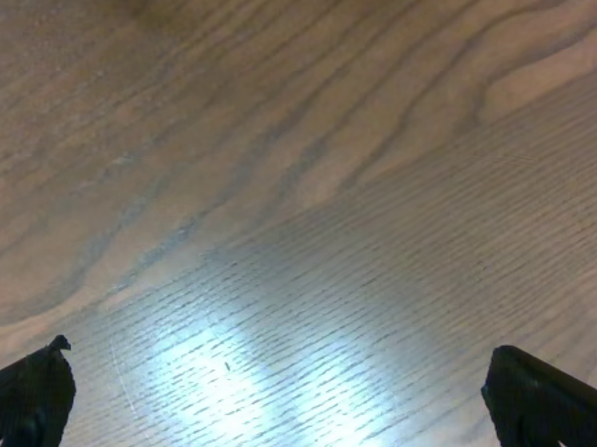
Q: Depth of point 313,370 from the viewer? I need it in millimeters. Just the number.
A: 248
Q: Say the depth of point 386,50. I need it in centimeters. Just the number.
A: 21.1
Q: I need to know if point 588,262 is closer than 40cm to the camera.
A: Yes
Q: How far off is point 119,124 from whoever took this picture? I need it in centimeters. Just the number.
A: 20.5
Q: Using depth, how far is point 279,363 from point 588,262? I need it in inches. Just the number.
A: 7.2
